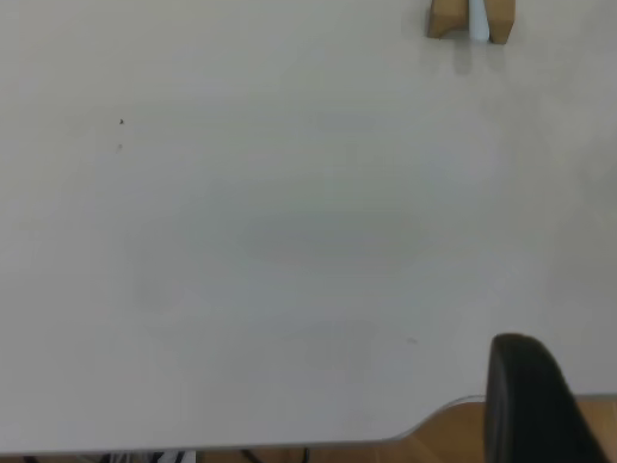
Is the gap between the camera and the surface at column 208, row 371 smaller than 100 cm? Yes or no?
Answer:
yes
The surface at column 356, row 31 closer than 30 cm to the lens? Yes or no?
Answer:
no
The surface at column 53, row 359 is less than 90 cm from camera, true? Yes or no?
Answer:
yes
Tell me the distance from the camera to the surface at column 508, row 24. (in cm)
Answer:
Depth: 55.0 cm.
How far does the surface at column 38, row 418 lie from the point of view of this shot? (in cm)
Answer:
47.1 cm.
